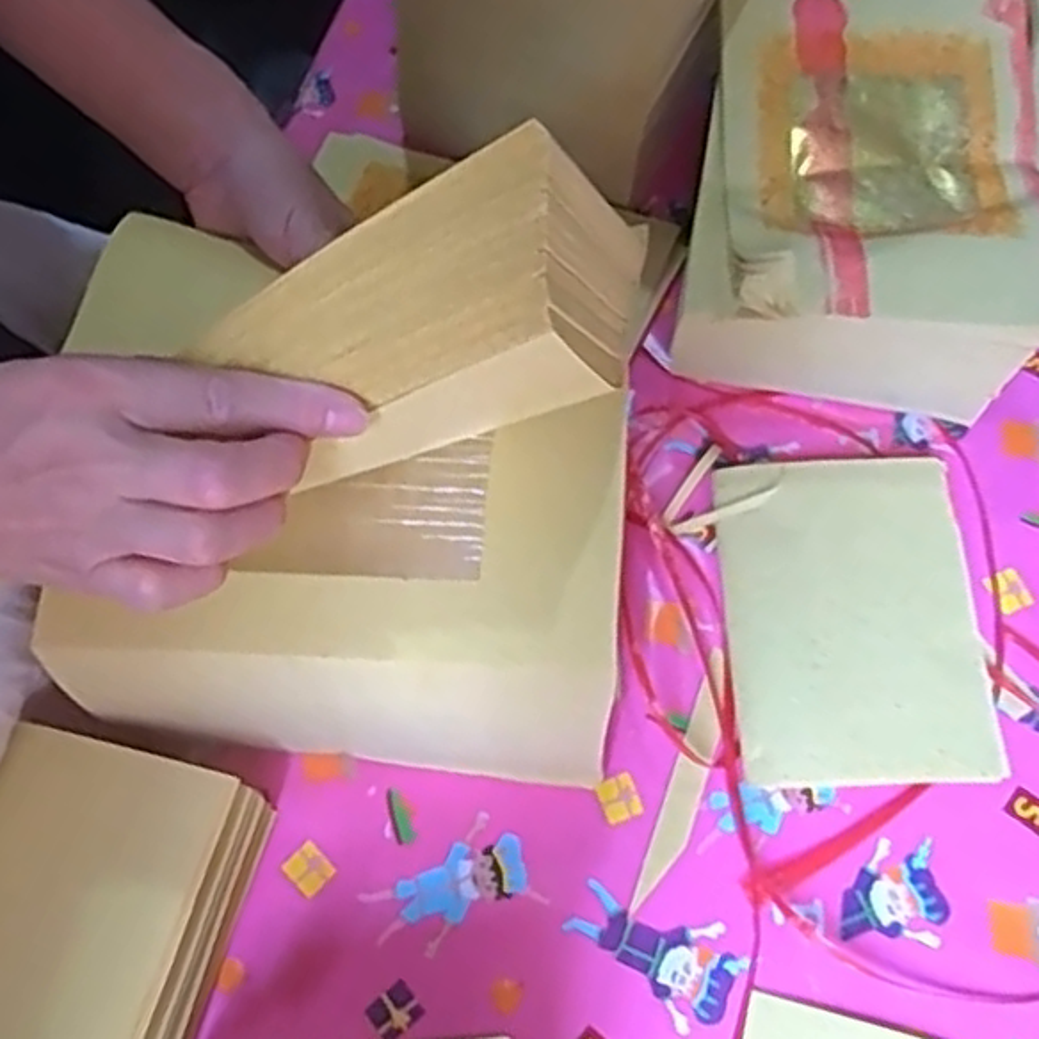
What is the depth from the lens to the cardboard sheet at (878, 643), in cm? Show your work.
Edge pixels: (861, 459), (861, 786)
Physical size across the view ≈ 15.9 cm
Size in pixels = 786 - 459 = 327 px
Focal length ≈ 1030 px
Depth = focal length · physical size / size in pixels = 1030 · 15.9 / 327 = 50.1 cm
